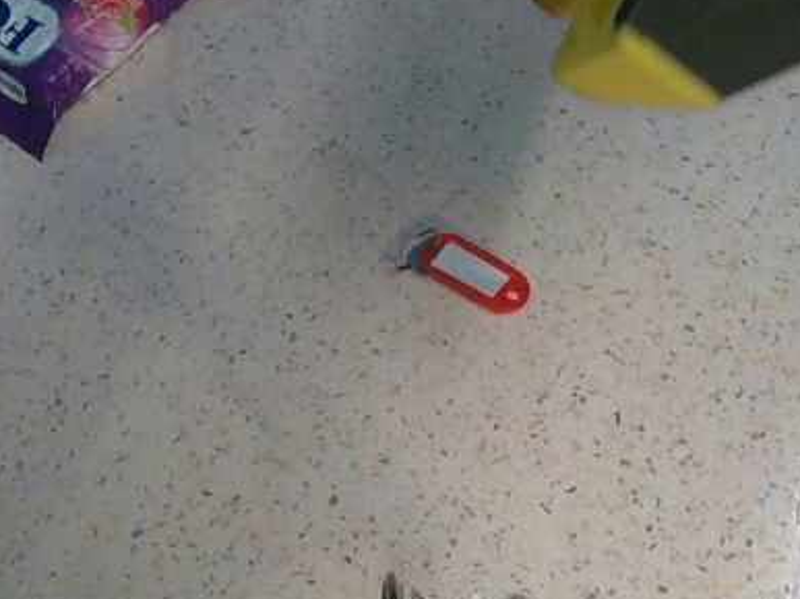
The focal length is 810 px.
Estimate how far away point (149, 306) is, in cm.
33.7
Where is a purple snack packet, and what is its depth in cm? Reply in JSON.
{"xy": [21, 11], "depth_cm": 37.5}
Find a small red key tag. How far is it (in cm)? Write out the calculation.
Location: (449, 259)
Edge pixels: (415, 241), (526, 300)
Apparent size = √((526 - 415)² + (300 - 241)²) = 126 px
True size ≈ 5.3 cm
Distance = focal length · true size / apparent size = 810 · 5.3 / 126 = 34.1 cm
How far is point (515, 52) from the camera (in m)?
0.374
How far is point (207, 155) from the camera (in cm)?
36.6
